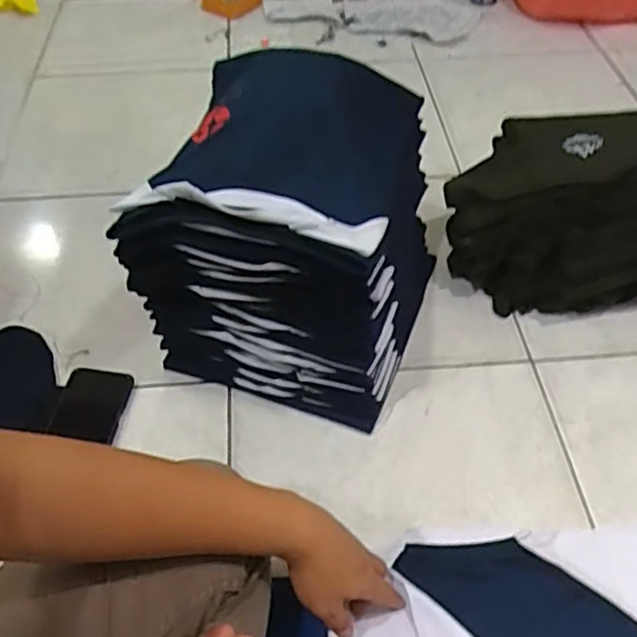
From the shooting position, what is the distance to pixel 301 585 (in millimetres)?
566

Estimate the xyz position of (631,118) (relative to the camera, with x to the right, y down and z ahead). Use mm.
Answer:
(493, -316, 1031)

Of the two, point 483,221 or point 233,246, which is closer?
point 233,246

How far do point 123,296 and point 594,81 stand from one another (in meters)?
1.102

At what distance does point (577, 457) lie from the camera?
78.8 cm

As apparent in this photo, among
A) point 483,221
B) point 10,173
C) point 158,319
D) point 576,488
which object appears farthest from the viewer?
point 10,173

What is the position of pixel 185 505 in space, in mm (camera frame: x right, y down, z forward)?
(-99, 140, 488)

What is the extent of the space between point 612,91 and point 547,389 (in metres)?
0.898

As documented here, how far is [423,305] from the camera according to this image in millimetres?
952

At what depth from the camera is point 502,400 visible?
844 mm

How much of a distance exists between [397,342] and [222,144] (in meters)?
0.341

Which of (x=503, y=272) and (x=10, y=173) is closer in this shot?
(x=503, y=272)

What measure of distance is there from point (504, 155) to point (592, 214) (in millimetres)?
231

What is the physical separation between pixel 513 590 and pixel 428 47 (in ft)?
4.167

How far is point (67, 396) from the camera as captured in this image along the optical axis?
0.859 m

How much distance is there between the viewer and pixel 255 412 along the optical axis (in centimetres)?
84.1

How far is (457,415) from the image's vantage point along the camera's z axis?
838 mm

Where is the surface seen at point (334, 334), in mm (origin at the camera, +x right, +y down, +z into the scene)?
(19, 19, 746)

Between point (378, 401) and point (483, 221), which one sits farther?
point (483, 221)

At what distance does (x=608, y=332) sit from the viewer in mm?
926

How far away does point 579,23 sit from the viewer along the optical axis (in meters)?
1.680

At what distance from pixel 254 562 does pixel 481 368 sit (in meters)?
0.445

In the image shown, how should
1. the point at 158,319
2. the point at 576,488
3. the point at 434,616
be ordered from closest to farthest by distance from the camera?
the point at 434,616 → the point at 576,488 → the point at 158,319
